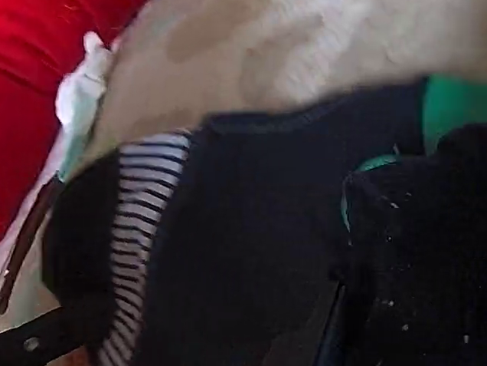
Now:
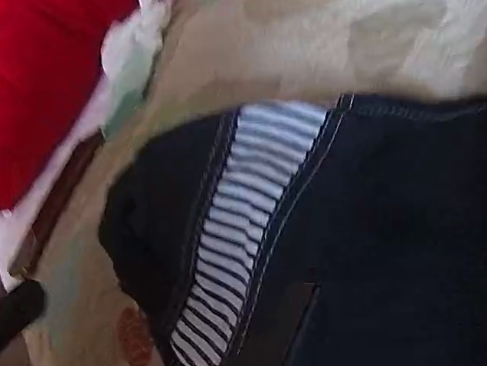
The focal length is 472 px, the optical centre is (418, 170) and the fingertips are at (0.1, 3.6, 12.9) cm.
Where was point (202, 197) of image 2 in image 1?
[105, 230]
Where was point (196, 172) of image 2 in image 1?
[100, 208]
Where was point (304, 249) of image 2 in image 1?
[173, 263]
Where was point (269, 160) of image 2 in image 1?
[150, 189]
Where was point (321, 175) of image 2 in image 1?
[187, 196]
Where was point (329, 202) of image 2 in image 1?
[193, 221]
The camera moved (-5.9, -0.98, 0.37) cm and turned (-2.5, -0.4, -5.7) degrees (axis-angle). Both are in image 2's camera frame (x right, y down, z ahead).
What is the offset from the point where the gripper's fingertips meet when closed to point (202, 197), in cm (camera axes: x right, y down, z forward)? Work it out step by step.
Same point in image 1: (105, 230)
Lens distortion: too large to triangulate
Depth by eye ≈ 19.2 cm
Right of the camera ≈ -9.5 cm
Down from the camera ≈ 1.2 cm
Offset = (right, down, depth) − fingertips = (-9.5, 1.2, 19.2) − (0.1, 3.6, 12.9) = (-9.6, -2.4, 6.3) cm
Would closing now pinch that exact spot? no
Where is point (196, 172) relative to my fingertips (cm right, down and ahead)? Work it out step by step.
Same point in image 1: (100, 208)
Lens distortion: too large to triangulate
Depth by eye ≈ 19.8 cm
Right of the camera ≈ -10.1 cm
Down from the camera ≈ 0.1 cm
Offset = (right, down, depth) − fingertips = (-10.1, 0.1, 19.8) − (0.1, 3.6, 12.9) = (-10.2, -3.5, 6.9) cm
Would closing now pinch that exact spot? no
